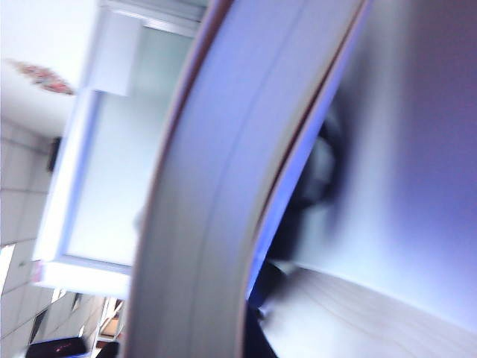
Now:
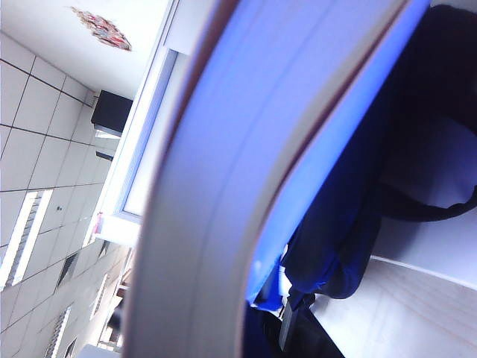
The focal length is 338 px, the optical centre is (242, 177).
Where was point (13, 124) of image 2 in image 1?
out of view
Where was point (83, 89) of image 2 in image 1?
[36, 138]
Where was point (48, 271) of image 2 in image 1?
[17, 333]
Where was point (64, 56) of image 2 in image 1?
[10, 107]
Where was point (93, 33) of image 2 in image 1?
[34, 81]
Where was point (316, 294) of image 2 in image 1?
[263, 308]
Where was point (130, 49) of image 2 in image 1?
[72, 93]
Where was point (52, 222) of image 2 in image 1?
[16, 280]
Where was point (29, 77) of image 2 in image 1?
out of view
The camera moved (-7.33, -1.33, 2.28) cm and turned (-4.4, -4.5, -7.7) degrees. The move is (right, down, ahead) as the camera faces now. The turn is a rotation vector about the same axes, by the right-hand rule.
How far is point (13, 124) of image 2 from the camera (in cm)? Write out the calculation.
Match in image 1: out of view, so can't triangulate
Depth by eye ≈ 273.8 cm
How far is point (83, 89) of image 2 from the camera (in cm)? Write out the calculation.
Match in image 1: (36, 138)
Lens distortion: small
Corrected for the turn = (36, 138) rotated by (4.4, 4.5, 7.7) degrees = (77, 89)
Parallax in x = 77 - 83 = -6 px, too small to triangulate
Depth by eye ≈ 354.5 cm
